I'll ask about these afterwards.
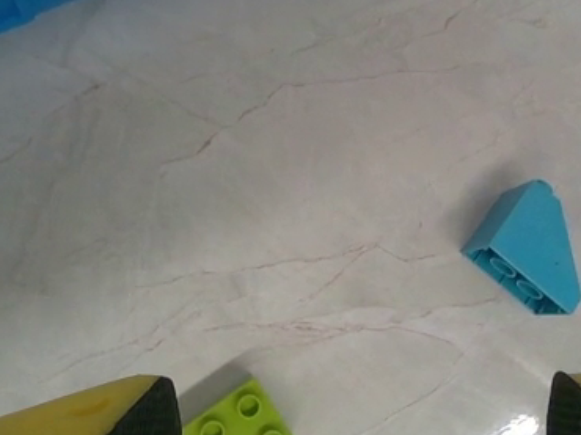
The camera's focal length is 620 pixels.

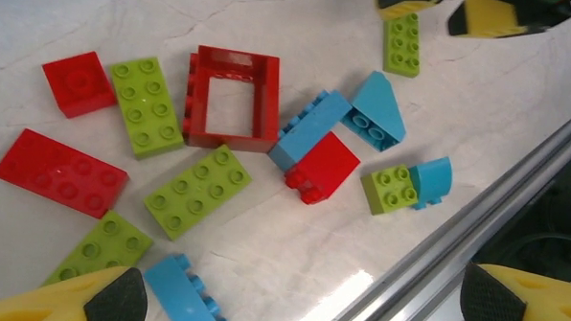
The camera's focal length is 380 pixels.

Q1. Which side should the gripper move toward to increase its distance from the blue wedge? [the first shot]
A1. left

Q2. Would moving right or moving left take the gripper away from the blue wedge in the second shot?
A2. left

